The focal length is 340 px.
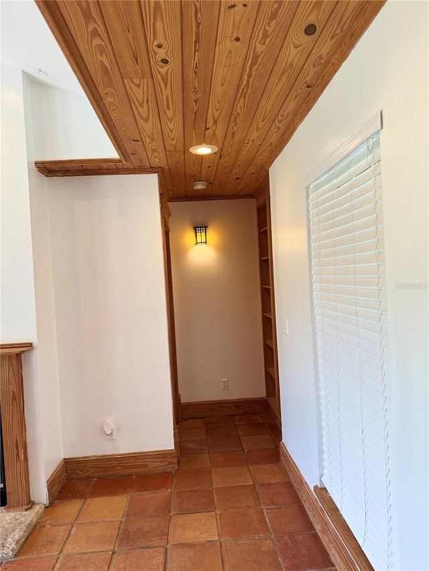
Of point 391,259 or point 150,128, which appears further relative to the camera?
point 150,128

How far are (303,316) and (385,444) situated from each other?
0.90 m

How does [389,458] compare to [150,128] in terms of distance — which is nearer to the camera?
[389,458]

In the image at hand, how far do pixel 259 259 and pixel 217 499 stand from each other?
2340 millimetres

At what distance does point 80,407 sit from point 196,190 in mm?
2232

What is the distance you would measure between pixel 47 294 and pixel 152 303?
750mm

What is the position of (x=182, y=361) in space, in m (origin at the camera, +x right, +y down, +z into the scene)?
(-0.35, 0.84, 3.78)

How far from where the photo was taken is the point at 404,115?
1.01 metres

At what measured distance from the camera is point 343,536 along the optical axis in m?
1.55

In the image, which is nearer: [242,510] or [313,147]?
[313,147]

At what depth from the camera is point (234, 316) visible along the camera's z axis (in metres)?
3.81

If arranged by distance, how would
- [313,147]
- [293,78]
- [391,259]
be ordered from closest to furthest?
[391,259], [293,78], [313,147]

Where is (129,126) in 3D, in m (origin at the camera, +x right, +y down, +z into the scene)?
(-0.46, -0.87, 1.86)

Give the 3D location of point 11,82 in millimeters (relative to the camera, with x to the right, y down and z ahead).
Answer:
(-1294, -1301, 2188)

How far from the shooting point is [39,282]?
2350 mm

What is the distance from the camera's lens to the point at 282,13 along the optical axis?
1104 mm

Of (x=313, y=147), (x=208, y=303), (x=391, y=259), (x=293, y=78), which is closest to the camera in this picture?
(x=391, y=259)

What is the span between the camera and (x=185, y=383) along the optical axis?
378 centimetres

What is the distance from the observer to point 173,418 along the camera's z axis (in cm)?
276

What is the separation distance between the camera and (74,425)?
2609 mm

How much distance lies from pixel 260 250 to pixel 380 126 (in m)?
2.66

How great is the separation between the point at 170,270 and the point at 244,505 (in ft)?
7.43

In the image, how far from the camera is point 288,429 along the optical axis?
2.52m
